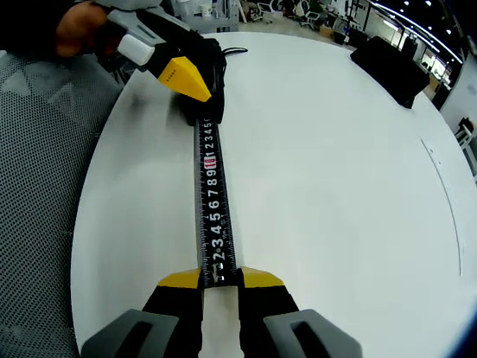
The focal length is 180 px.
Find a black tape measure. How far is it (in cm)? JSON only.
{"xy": [219, 265], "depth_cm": 11.5}
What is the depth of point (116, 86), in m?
0.260
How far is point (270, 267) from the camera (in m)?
0.125
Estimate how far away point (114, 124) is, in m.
0.215
